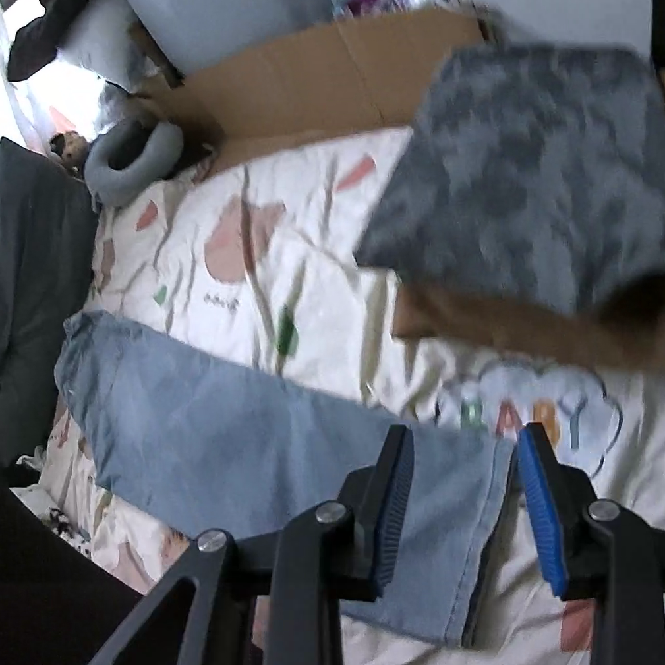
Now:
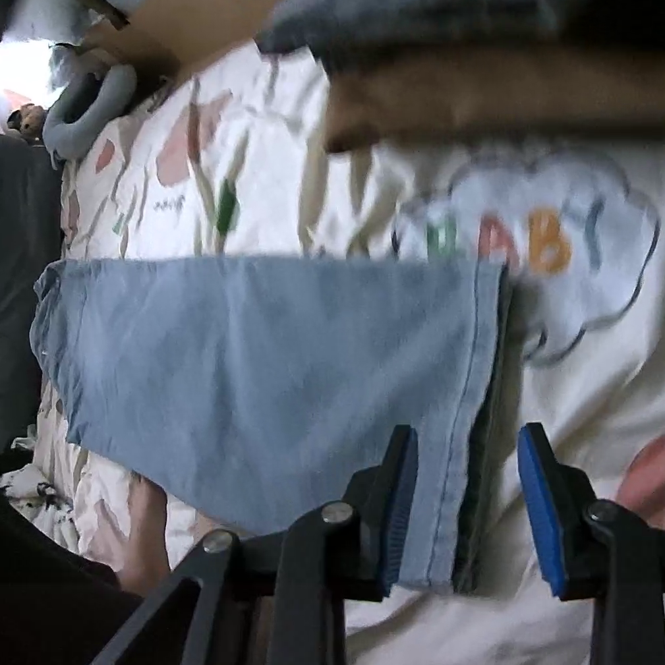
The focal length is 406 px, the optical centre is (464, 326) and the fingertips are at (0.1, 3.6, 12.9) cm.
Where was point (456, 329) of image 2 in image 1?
[477, 481]
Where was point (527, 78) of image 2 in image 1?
[549, 328]
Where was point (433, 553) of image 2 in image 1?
[450, 620]
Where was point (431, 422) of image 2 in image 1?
[455, 538]
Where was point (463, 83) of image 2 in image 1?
[503, 320]
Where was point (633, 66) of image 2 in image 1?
[621, 331]
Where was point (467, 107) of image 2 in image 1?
[504, 336]
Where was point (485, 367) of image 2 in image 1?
[495, 511]
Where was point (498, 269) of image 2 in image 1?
[510, 446]
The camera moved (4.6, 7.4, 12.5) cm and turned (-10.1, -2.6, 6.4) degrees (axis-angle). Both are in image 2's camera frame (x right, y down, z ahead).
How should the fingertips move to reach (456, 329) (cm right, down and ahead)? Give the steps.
Same point in image 1: (477, 481)
Lens distortion: too large to triangulate
Estimated depth ≈ 25.4 cm
Right of the camera = (x - centre x) × depth / focal length = (456 - 464) × 25.4 / 406 = -0.5 cm
Down from the camera = (y - centre y) × depth / focal length = (329 - 326) × 25.4 / 406 = 0.2 cm
Offset = (right, down, depth) - fingertips = (-0.5, 0.2, 25.4) - (0.1, 3.6, 12.9) = (-0.6, -3.4, 12.5) cm
Between the fingers? no
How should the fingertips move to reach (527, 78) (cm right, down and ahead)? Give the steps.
Same point in image 1: (549, 328)
Lens distortion: too large to triangulate
Estimated depth ≈ 18.8 cm
Right of the camera ≈ 3.4 cm
Down from the camera ≈ -13.4 cm
Offset = (right, down, depth) - fingertips = (3.4, -13.4, 18.8) - (0.1, 3.6, 12.9) = (3.3, -17.0, 5.9) cm
Between the fingers? no
